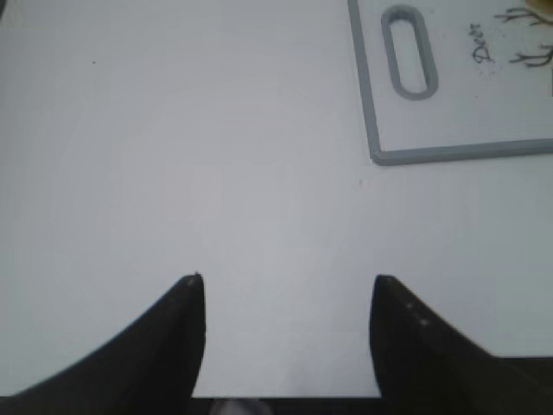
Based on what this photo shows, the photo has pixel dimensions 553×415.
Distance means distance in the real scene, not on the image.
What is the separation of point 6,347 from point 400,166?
32.5 centimetres

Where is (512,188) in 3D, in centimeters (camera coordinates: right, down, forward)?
(18.3, -0.3, 33.3)

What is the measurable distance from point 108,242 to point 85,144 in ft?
0.33

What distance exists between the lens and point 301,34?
418mm

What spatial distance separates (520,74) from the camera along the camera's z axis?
0.37 m

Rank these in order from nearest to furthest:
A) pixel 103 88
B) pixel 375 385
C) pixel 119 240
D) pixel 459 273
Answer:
pixel 375 385 < pixel 459 273 < pixel 119 240 < pixel 103 88

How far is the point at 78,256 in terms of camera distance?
13.07 inches

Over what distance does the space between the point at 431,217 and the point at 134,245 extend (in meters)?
0.23

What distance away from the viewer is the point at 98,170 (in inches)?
14.40

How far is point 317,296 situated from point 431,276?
8.3 cm

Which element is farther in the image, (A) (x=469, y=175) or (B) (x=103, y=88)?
(B) (x=103, y=88)

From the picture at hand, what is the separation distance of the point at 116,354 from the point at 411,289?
0.26 m

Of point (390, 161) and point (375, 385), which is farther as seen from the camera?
point (390, 161)

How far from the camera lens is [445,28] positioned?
1.315 ft

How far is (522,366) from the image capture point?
0.909ft

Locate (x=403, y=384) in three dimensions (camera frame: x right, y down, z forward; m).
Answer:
(0.027, 0.041, 0.092)

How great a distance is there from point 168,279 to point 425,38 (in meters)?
0.31

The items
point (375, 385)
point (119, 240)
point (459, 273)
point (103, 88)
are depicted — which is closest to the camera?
point (375, 385)

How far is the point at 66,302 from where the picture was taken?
12.47 inches

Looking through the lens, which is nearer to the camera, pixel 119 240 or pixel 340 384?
pixel 340 384

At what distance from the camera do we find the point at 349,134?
0.36 meters

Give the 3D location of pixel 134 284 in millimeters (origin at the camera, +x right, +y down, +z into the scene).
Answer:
(-106, 68, 318)

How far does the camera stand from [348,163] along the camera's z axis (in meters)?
0.35
